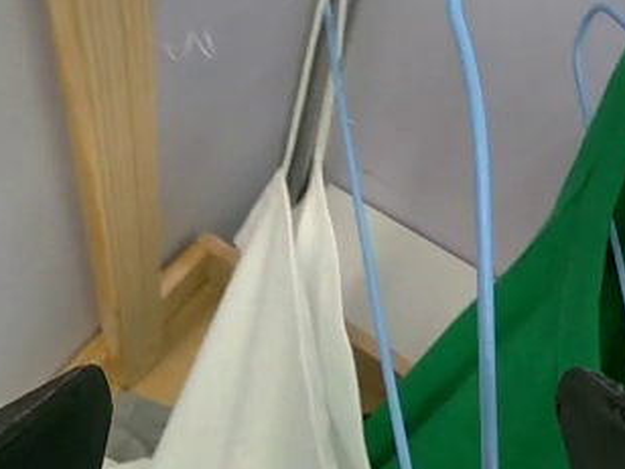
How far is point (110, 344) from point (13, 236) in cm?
15.9

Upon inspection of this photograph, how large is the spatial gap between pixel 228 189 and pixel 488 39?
248 mm

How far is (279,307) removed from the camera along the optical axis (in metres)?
0.385

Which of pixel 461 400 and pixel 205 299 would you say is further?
pixel 205 299

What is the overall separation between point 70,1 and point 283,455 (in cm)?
23.8

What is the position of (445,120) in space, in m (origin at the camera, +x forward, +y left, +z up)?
(0.677, -0.114, 0.096)

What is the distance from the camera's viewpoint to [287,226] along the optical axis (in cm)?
38.7

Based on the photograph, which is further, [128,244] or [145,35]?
[128,244]

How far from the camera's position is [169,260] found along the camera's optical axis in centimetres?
65.8

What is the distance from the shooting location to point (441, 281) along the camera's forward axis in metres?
0.755

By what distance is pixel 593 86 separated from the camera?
0.579 meters

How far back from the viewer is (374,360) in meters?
0.634

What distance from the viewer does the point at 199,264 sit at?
2.191 feet

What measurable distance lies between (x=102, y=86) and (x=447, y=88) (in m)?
0.359

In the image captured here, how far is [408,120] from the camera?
69.9cm

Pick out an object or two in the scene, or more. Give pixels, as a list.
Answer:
- blue wire hanger (479,193)

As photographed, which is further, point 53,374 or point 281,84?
point 281,84

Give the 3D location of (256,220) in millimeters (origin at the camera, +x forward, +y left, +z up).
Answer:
(420, 29, 7)
